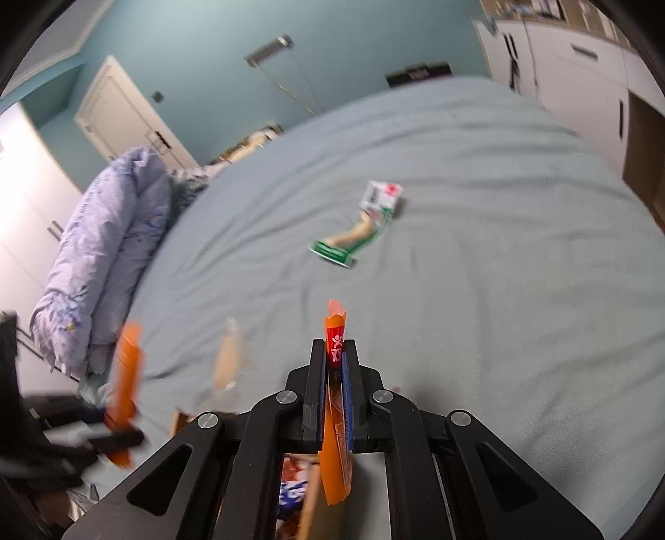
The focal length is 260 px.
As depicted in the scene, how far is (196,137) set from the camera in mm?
1603

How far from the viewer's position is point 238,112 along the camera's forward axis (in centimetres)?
146.3

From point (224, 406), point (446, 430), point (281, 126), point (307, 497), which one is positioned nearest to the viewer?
point (446, 430)

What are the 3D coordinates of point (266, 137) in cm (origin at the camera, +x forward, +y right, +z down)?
(137.6, -39.8, -89.8)

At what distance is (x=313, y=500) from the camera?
136 mm

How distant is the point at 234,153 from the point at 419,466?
1.797 meters

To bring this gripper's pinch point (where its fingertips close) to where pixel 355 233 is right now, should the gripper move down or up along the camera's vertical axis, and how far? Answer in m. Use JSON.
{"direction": "up", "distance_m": 0.099}

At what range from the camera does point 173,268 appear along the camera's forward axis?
22.30 inches

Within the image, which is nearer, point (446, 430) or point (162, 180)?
point (446, 430)

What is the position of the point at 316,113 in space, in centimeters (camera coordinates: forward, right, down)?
(145.1, -9.1, -113.2)

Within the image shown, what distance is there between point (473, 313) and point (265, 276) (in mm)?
273

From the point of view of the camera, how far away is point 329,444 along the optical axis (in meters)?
0.100

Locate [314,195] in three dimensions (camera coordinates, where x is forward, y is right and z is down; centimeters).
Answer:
(43.4, -2.8, -15.2)

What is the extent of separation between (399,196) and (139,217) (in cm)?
88.0

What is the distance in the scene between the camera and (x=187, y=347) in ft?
1.148

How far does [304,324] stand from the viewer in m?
0.281

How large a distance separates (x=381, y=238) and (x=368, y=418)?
255 mm

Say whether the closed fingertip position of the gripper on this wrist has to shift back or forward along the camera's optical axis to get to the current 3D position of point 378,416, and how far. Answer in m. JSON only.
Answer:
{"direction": "back", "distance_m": 0.052}

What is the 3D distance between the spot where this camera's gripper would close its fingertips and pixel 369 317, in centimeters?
12.8

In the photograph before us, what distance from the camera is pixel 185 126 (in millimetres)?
1510

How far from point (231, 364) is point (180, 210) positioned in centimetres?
85.8

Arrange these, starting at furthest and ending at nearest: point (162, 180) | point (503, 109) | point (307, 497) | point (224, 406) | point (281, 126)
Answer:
point (281, 126) → point (162, 180) → point (503, 109) → point (224, 406) → point (307, 497)

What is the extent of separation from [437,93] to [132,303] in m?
1.076

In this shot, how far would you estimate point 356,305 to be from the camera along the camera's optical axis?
26.6 cm

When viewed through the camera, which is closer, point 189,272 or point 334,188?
point 334,188

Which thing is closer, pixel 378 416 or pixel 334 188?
pixel 378 416

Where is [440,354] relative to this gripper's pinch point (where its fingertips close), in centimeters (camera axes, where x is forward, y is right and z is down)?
(6.9, 9.2, 2.4)
